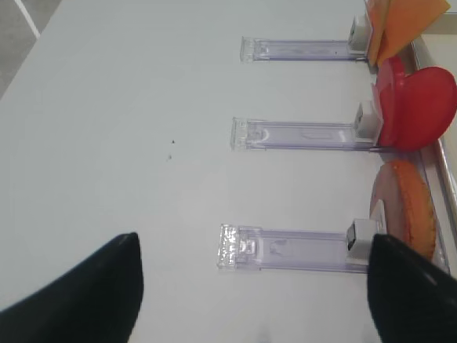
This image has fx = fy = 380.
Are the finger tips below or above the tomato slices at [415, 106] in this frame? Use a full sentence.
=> The finger tips appear below the tomato slices at [415, 106] in the frame.
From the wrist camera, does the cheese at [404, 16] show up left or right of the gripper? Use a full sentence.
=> With respect to the fingers, the cheese at [404, 16] is located on the right.
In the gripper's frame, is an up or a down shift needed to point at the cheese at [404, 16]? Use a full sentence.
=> To aim directly at the cheese at [404, 16], the end effector must shift, in its own frame, up.
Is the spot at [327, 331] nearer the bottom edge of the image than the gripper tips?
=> Yes.
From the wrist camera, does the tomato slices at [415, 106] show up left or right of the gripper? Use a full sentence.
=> With respect to the fingers, the tomato slices at [415, 106] is located on the right.
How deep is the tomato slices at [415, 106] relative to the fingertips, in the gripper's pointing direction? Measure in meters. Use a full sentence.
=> To be level with the tomato slices at [415, 106], the gripper must still advance 0.246 meters.
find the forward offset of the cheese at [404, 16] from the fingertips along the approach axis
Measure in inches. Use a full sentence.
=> Moving straight along its axis, the tool tip reaches the level of the cheese at [404, 16] after 13.1 inches.
